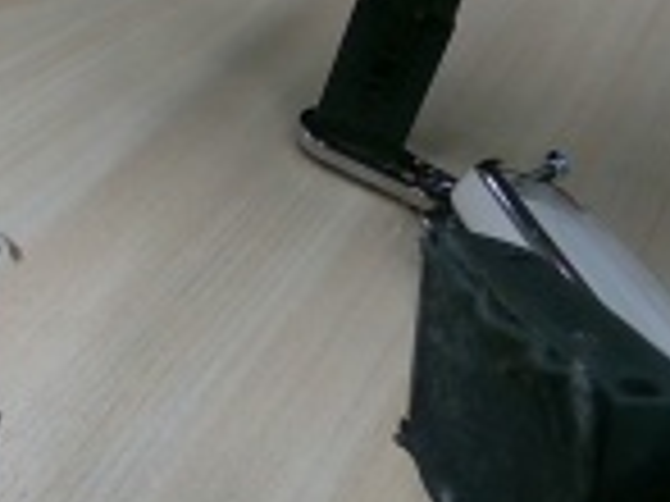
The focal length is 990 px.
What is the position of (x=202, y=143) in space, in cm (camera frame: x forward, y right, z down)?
(24.9, -3.4, -2.7)

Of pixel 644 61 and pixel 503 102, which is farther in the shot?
pixel 644 61

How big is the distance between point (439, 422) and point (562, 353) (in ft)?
0.076

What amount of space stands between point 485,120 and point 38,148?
12.8cm

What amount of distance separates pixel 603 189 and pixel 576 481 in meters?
0.214

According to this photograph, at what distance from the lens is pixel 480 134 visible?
0.940 ft

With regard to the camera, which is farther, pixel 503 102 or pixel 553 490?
pixel 503 102

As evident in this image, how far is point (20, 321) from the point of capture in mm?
193

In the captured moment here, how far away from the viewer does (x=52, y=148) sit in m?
0.231

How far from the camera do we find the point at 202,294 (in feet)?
0.701

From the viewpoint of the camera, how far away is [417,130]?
0.915 ft

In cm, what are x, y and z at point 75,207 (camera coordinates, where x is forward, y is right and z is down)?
(22.0, -5.9, -1.0)

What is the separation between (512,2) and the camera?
0.345m

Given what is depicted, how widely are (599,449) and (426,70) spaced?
0.554ft

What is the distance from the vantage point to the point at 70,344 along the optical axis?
19.3 centimetres

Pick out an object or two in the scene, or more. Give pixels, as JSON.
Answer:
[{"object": "shiny metal fob", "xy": [594, 276]}]

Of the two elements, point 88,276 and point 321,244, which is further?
point 321,244

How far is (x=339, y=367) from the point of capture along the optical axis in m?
0.211
